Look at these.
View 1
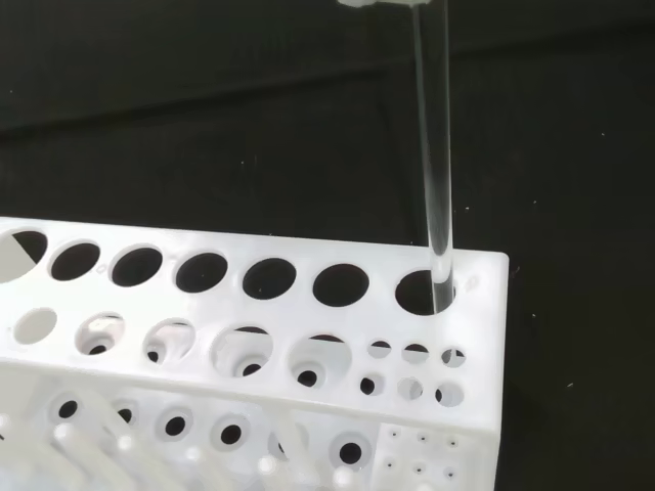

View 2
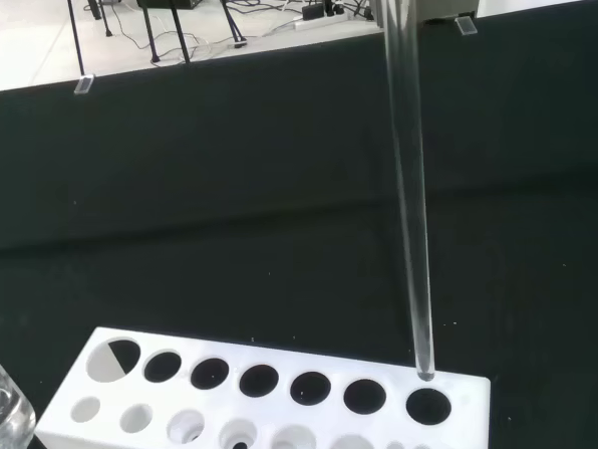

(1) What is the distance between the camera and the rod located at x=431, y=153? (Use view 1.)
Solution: 0.403 metres.
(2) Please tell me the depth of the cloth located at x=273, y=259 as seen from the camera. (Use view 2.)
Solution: 0.522 metres.
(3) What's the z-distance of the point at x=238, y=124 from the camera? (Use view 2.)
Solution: 0.691 metres.
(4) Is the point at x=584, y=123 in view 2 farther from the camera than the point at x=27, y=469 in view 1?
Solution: Yep.
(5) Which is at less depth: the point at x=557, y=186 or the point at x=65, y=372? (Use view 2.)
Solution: The point at x=65, y=372.
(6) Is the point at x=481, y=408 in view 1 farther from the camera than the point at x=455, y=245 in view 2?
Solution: Nope.
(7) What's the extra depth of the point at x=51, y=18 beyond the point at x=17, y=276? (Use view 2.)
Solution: 2.364 metres.
